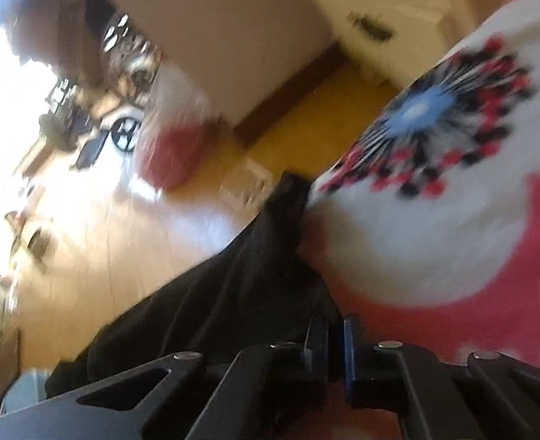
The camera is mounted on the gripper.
### Does the camera see the black garment at (246,286) at a greater distance than point (246,434)?
A) Yes B) No
A) Yes

### Estimate the real-world distance between point (261,145) and the black garment at (246,286).
A) 25 inches B) 40 inches
B) 40 inches

### I'm checking: point (241,148) further than 64 inches from the camera?
A) Yes B) No
B) No

### Report the depth value at point (410,135).
A) 14 inches B) 6 inches C) 9 inches D) 22 inches
C) 9 inches

### Report the depth value at point (147,285).
A) 69 inches B) 47 inches
B) 47 inches

### Let me know the depth of point (433,313).
A) 7 inches B) 4 inches
A) 7 inches

